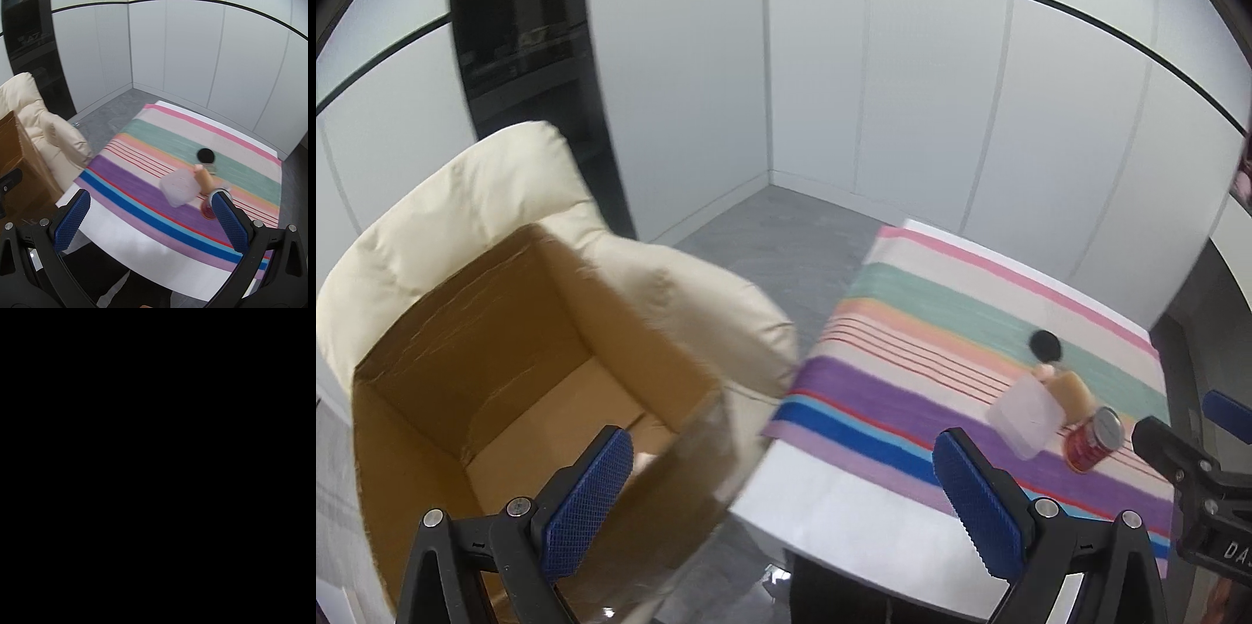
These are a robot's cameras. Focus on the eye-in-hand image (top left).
Taking depth into account, the spot at pixel (250, 204) and the tan bottle located at (204, 179) are 6.8 inches apart.
Between the spot at pixel (161, 62) and the spot at pixel (49, 153), the distance is 46.9 inches.
The 3D distance between the spot at pixel (128, 258) and the spot at pixel (119, 115) comes to 47.3 inches.
The estimated depth of the tan bottle located at (204, 179) from the camera is 12.1 inches.
The spot at pixel (49, 153) sits 18.2 inches from the camera.
The vector from the spot at pixel (152, 160) to the spot at pixel (84, 133) has a length of 37.0 inches.
The estimated depth of the spot at pixel (119, 115) from the camera is 50.1 inches.
Along the camera's viewing axis, the spot at pixel (152, 160) is 15.9 inches out.
